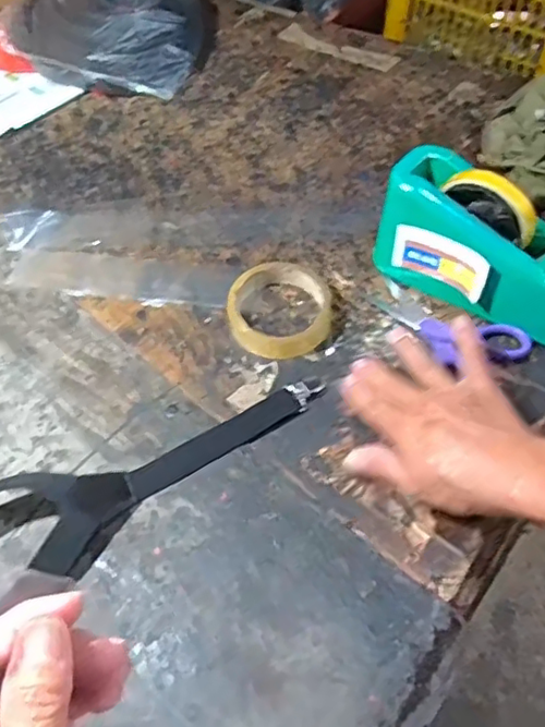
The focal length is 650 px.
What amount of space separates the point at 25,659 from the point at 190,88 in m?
0.723

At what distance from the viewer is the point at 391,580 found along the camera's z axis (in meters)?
0.455

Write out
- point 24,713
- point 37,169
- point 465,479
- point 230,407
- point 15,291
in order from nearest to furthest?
point 24,713 → point 465,479 → point 230,407 → point 15,291 → point 37,169

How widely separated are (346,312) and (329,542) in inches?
8.22

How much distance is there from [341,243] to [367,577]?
318 mm

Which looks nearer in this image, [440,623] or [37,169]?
[440,623]

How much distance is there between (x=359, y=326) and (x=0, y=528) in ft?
1.087

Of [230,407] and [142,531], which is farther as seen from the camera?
[230,407]

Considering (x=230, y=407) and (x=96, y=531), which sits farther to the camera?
(x=230, y=407)

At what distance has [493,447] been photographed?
42.7cm

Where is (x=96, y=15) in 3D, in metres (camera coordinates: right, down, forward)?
(-0.231, -0.458, 0.807)

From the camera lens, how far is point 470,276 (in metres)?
0.538

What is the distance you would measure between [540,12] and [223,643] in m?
0.833

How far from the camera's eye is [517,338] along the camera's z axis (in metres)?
0.549

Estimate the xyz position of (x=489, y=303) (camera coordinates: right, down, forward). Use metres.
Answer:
(0.184, -0.052, 0.550)

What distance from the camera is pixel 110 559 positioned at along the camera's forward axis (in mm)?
479

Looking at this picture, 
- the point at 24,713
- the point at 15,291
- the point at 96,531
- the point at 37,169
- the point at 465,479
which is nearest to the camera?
the point at 24,713

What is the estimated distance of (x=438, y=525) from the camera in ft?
1.562

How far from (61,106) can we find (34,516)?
21.34 inches

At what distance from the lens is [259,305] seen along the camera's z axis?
0.600 m

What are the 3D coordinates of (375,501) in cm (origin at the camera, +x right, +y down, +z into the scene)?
(7.5, 9.9, 48.8)

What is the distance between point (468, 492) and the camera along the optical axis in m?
0.435

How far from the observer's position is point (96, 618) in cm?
45.6
